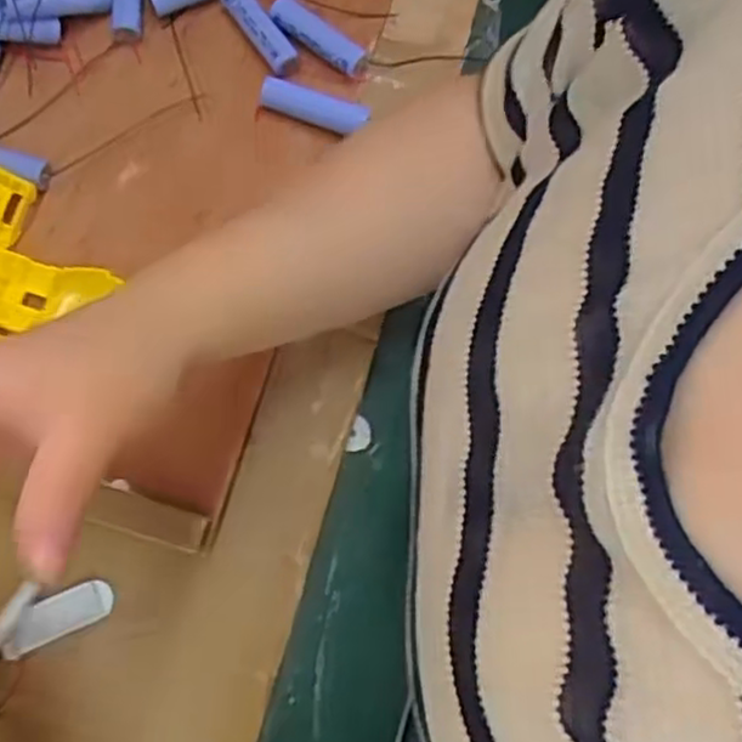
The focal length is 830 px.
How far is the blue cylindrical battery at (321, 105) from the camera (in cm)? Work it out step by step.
Endpoints: (260, 88), (366, 123)
Physical size ~ 6.6 cm
Size in the image = sqrt((366 - 260)**2 + (123 - 88)**2) = 112 px
Distance from the camera = focal length * physical size / size in the image = 830 * 6.6 / 112 = 48.9 cm
